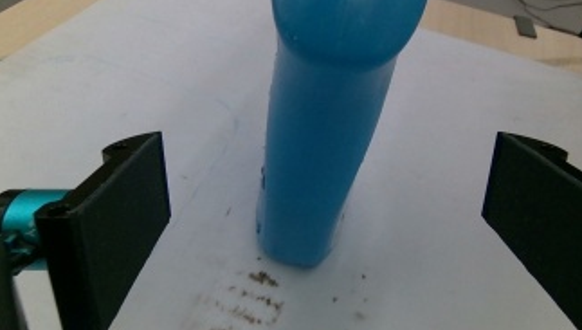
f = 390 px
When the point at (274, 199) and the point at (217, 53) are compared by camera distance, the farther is the point at (217, 53).
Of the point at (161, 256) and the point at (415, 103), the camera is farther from the point at (415, 103).
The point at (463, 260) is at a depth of 0.238 metres.
